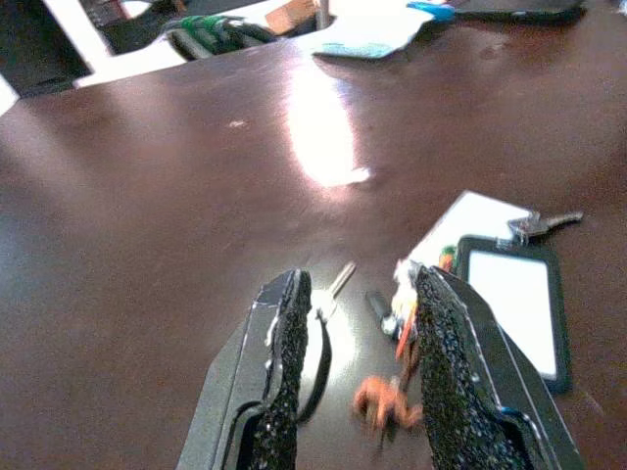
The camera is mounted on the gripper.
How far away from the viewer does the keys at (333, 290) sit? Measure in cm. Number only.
29.0
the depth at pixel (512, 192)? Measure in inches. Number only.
12.5
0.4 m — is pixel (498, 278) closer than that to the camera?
Yes.
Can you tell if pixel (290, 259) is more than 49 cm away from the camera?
No.
